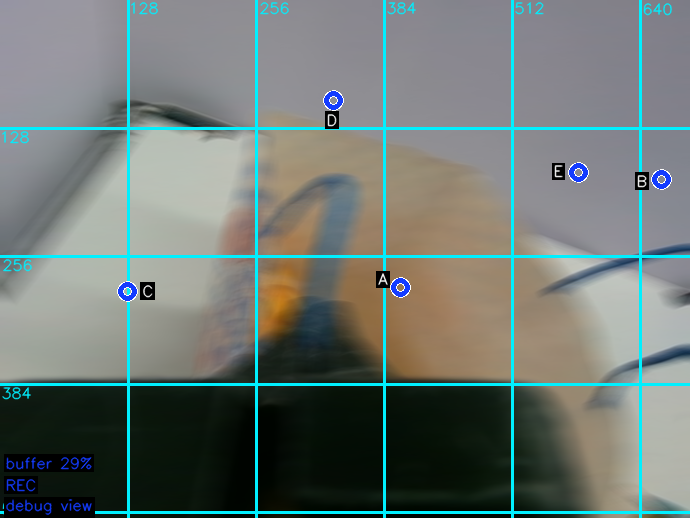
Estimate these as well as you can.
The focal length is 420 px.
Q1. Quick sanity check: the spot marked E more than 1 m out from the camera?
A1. No.

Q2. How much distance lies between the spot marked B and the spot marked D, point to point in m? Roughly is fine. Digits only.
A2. 0.52

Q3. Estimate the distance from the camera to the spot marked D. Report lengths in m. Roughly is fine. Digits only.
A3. 0.63

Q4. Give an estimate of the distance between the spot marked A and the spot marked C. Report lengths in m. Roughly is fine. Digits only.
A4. 0.30

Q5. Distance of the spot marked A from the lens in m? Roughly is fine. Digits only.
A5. 0.40

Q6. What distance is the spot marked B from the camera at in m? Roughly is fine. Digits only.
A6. 0.64

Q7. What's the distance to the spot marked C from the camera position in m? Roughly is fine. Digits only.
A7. 0.46

